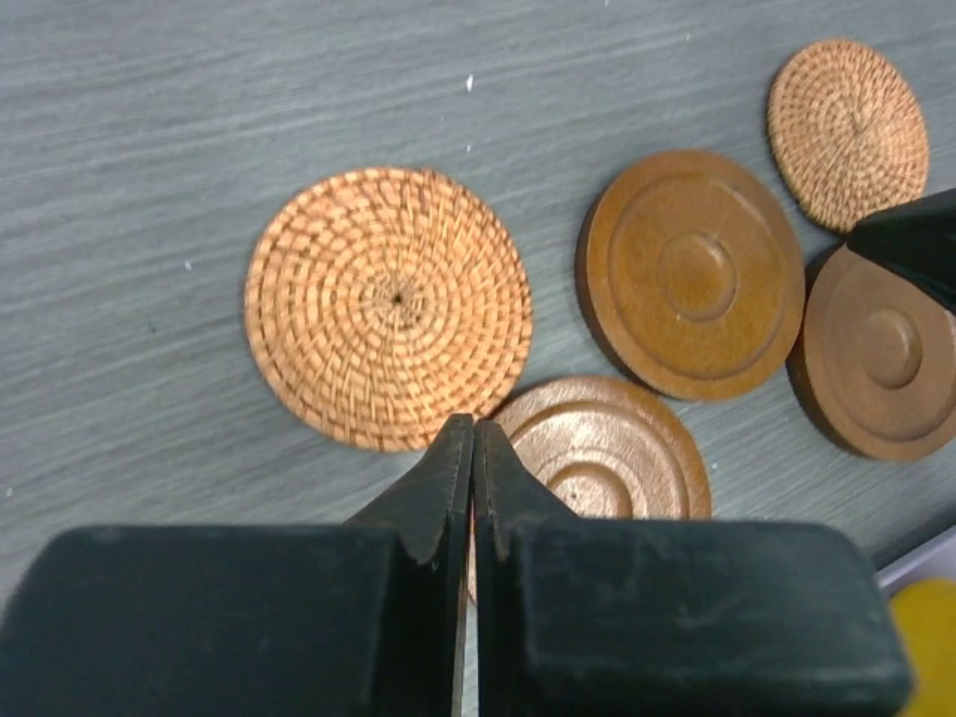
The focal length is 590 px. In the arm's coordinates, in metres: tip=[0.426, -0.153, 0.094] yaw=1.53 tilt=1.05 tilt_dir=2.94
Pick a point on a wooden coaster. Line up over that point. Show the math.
Wooden coaster: at (689, 250)
Spot straight below the gripper: (421, 433)
Gap right in the picture ≈ 0.116 m
Gap up in the picture ≈ 0.081 m
Picture right, in the arm's axes = (cos(yaw), sin(yaw)) = (cos(1.53), sin(1.53)) = (0.041, 0.999)
Picture up, in the arm's axes = (-sin(yaw), cos(yaw)) = (-0.999, 0.041)
Move = gap right × picture right + gap up × picture up = 0.116 × (0.041, 0.999) + 0.081 × (-0.999, 0.041) = (-0.076, 0.119) m
Goal = tip + move = (0.426, -0.153) + (-0.076, 0.119) = (0.350, -0.034) m
Distance to move = √((-0.076)² + 0.119²) = 0.141 m
Lined up before moving (within 0.02 m)? 0.141 ≥ 0.02, so no
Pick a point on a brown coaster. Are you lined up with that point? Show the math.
Brown coaster: at (390, 295)
Spot straight below the gripper: (421, 433)
Gap right in the picture ≈ -0.013 m
Gap up in the picture ≈ 0.051 m
Picture right, in the arm's axes = (cos(yaw), sin(yaw)) = (cos(1.53), sin(1.53)) = (0.041, 0.999)
Picture up, in the arm's axes = (-sin(yaw), cos(yaw)) = (-0.999, 0.041)
Move = gap right × picture right + gap up × picture up = -0.013 × (0.041, 0.999) + 0.051 × (-0.999, 0.041) = (-0.051, -0.011) m
Goal = tip + move = (0.426, -0.153) + (-0.051, -0.011) = (0.375, -0.164) m
Distance to move = √((-0.051)² + (-0.011)²) = 0.052 m
Lined up (within 0.02 m)? 0.052 ≥ 0.02, so no
